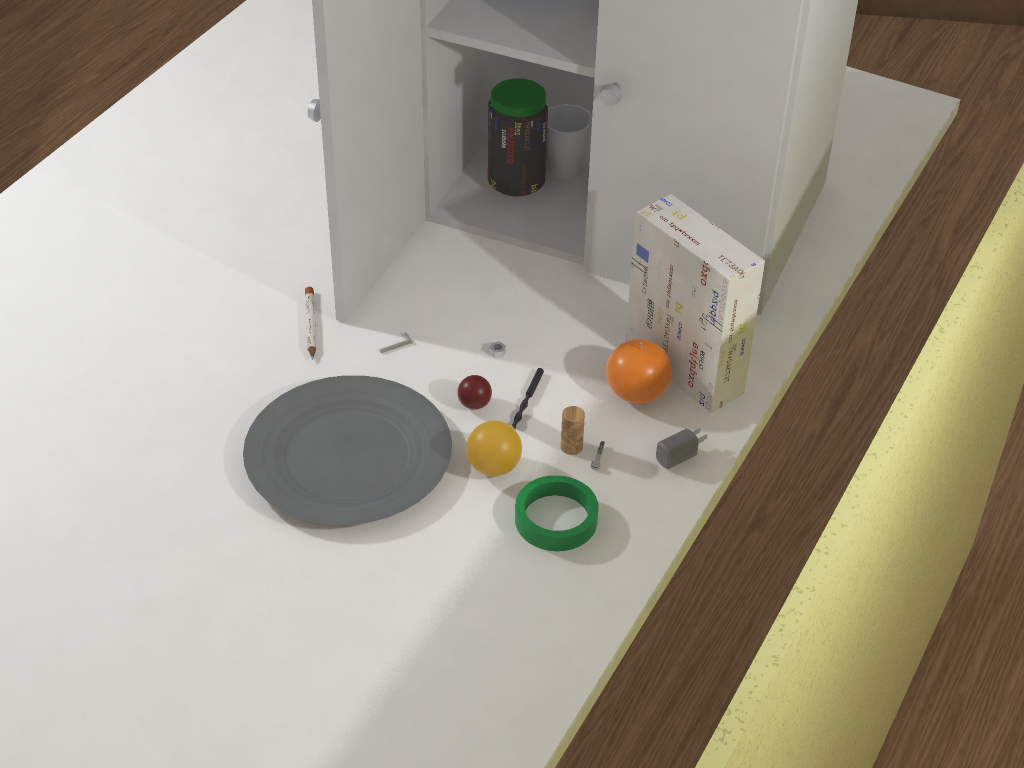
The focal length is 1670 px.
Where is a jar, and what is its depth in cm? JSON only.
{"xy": [517, 137], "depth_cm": 228.9}
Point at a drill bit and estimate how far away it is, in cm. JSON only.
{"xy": [528, 395], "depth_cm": 208.2}
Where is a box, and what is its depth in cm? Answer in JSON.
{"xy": [694, 299], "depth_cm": 199.7}
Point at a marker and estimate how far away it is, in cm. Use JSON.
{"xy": [310, 321], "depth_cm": 216.9}
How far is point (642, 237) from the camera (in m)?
2.027
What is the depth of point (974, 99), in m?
4.250
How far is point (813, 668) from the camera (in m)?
1.603
